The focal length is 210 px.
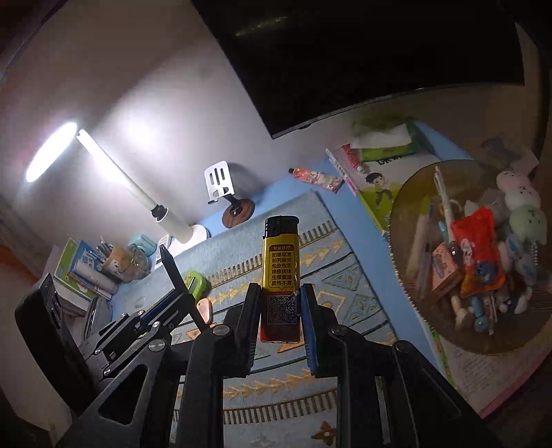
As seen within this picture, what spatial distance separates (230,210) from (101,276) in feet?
1.802

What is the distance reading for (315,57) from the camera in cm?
24.1

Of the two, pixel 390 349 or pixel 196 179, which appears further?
pixel 196 179

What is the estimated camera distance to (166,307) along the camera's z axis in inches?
5.81

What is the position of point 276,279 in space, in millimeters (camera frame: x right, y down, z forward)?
(-2, 24, 114)

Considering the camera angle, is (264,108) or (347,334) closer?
(347,334)

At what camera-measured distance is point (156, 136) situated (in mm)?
377

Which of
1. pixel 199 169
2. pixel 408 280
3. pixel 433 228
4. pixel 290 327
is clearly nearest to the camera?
pixel 290 327

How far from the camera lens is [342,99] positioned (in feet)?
0.981

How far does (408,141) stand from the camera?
320 mm

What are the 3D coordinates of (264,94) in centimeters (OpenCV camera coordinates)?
(-2.5, -22.5, 28.4)

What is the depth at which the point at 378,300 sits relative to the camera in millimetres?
275

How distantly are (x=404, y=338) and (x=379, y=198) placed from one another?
0.239 meters

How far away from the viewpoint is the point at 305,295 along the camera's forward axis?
0.339ft

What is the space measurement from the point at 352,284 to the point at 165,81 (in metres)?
0.513

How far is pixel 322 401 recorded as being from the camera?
220 millimetres
